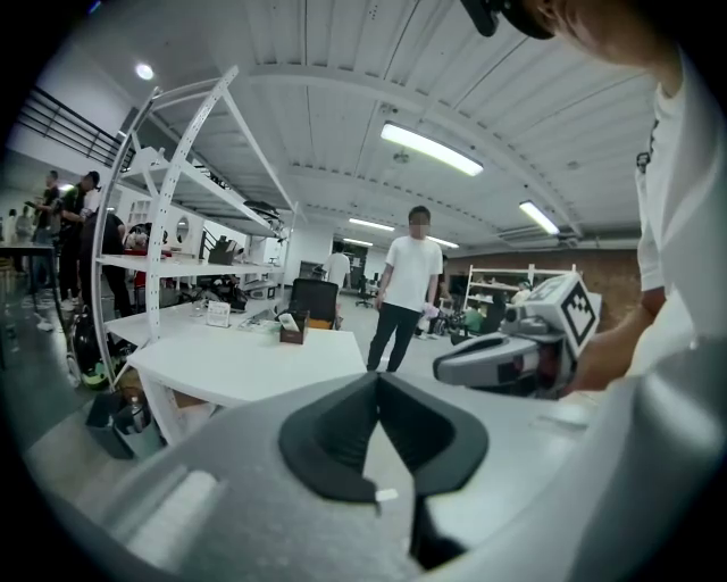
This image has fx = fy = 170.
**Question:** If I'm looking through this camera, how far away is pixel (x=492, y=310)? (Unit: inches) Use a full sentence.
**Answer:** From where the picture was taken, pixel (x=492, y=310) is about 84.7 in away.

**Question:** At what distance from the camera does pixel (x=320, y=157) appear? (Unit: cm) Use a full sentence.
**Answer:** From the lens, pixel (x=320, y=157) is about 237.6 cm away.

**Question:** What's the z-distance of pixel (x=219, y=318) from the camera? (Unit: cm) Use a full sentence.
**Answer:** The distance from the camera to pixel (x=219, y=318) is 65.7 cm.

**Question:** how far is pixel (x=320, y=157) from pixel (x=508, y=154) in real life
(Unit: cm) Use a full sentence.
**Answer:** Measured in 3D, the distance from pixel (x=508, y=154) to pixel (x=320, y=157) is 268.0 cm.

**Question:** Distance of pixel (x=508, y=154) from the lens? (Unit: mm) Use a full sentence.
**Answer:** Pixel (x=508, y=154) appears at a camera distance of 1319 mm.

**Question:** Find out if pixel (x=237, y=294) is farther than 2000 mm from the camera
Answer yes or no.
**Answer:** No

